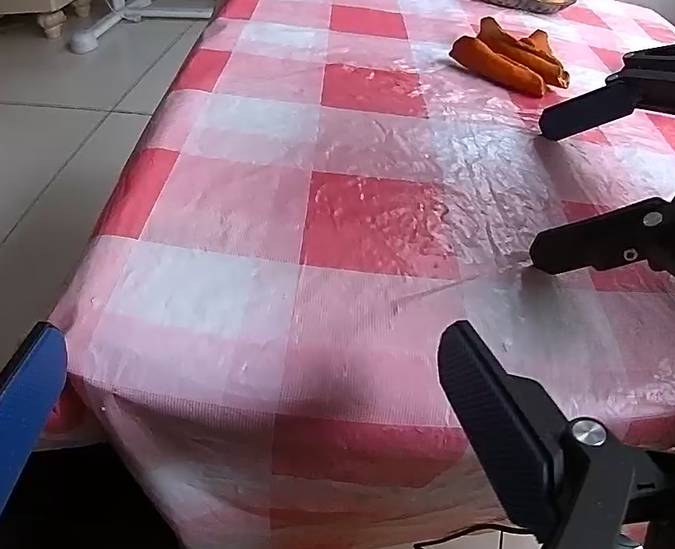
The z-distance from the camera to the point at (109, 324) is 14 centimeters.
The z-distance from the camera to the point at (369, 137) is 23 centimeters.
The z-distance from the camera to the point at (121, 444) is 15 centimeters.
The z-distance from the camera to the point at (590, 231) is 16 centimeters.
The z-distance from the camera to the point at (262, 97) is 24 centimeters.
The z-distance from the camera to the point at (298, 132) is 22 centimeters.
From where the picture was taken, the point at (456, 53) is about 29 centimeters away.
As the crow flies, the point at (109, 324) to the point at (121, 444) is 5 centimeters.
